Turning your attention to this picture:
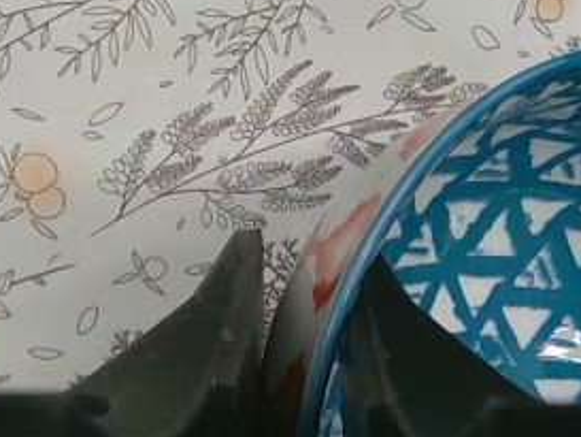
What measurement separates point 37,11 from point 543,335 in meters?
0.139

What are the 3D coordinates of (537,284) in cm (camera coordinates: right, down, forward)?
(5.3, 1.4, 18.0)

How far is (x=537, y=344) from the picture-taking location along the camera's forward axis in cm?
18.2

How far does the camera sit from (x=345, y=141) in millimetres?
217

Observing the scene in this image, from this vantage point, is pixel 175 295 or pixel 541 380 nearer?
pixel 541 380

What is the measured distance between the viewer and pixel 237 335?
3.88 inches

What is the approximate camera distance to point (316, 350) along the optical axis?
10.9cm

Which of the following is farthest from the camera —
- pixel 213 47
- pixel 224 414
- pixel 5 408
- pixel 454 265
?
pixel 213 47

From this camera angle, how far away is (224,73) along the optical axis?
0.686 ft

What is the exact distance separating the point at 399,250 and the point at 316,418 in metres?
0.063

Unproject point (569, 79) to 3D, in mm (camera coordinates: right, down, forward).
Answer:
(45, -22, 133)

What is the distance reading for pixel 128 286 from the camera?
208mm

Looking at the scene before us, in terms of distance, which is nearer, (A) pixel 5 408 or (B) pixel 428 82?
(A) pixel 5 408

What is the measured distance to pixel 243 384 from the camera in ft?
0.299

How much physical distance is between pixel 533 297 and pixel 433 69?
7.1cm

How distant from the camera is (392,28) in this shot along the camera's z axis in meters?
0.218

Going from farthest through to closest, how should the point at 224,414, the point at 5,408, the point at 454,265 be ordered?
1. the point at 454,265
2. the point at 224,414
3. the point at 5,408

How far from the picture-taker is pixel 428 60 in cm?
22.1

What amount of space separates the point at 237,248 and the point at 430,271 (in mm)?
51

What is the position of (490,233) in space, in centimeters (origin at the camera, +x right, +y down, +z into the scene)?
(4.2, 0.3, 17.3)

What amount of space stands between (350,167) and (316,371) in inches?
4.56

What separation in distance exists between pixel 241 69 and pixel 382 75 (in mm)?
37

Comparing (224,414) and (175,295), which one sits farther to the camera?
(175,295)
